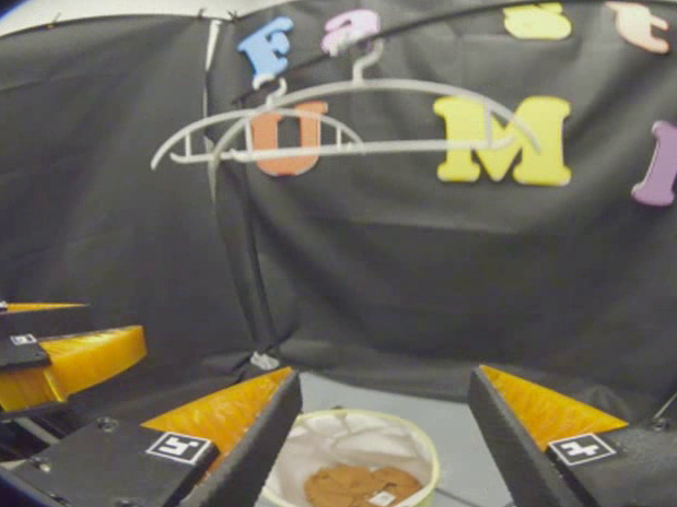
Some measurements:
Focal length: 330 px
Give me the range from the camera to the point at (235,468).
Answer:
69 millimeters
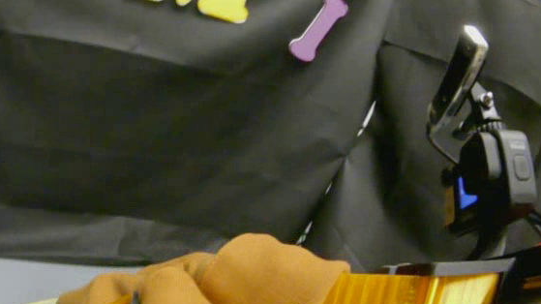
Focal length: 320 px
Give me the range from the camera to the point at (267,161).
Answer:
1000 millimeters
